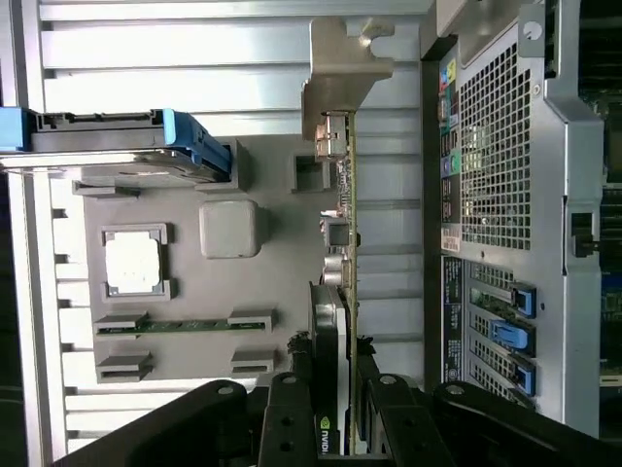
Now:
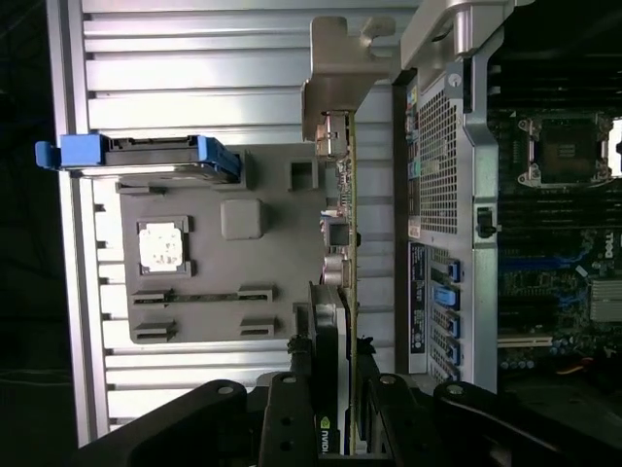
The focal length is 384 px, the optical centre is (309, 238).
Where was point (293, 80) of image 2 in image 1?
[300, 56]
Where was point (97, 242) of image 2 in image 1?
[56, 256]
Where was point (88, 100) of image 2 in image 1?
[44, 80]
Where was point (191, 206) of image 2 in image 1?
[171, 212]
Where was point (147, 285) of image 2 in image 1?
[115, 309]
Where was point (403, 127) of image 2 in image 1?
[436, 113]
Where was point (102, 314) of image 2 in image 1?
[62, 344]
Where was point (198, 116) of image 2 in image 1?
[181, 100]
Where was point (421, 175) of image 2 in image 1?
[462, 172]
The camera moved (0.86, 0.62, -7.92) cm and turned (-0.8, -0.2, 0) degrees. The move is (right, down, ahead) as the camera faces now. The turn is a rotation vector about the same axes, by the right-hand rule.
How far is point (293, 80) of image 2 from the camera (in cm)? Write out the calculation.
In image 1: (300, 56)
Lens distortion: small
Corrected for the turn = (300, 56) rotated by (0.8, 0.2, 0) degrees = (301, 49)
Parallax in y = 49 − 80 = -31 px
Pixels from centre = 49 − 238 = -189 px
Depth = (focal length × move down − pixels from centre × move ahead) ÷ parallax = (384 × 0.62 − (-189) × (-7.92)) ÷ (-31) = (238.08 − 1496.88) ÷ (-31) = -1258.8 ÷ (-31) = 40.6 cm
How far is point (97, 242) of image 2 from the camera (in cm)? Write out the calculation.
In image 1: (56, 256)
Lens distortion: small
Corrected for the turn = (56, 256) rotated by (0.8, 0.2, 0) degrees = (58, 251)
Parallax in x = 58 − 97 = -39 px
Pixels from centre = 58 − 309 = -251 px
Depth = (focal length × move right − pixels from centre × move ahead) ÷ parallax = (384 × 0.86 − (-251) × (-7.92)) ÷ (-39) = (330.24 − 1987.92) ÷ (-39) = -1657.68 ÷ (-39) = 42.5 cm
